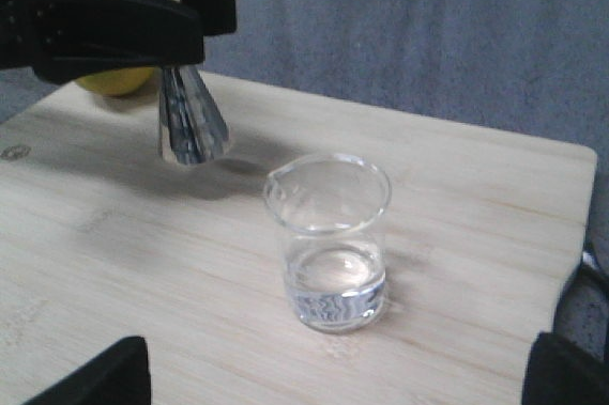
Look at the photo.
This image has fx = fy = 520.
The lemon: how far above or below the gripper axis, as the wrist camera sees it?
Up 3.8 centimeters
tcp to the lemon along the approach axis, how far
27.8 centimeters
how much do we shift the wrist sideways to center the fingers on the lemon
Left 15.5 centimeters
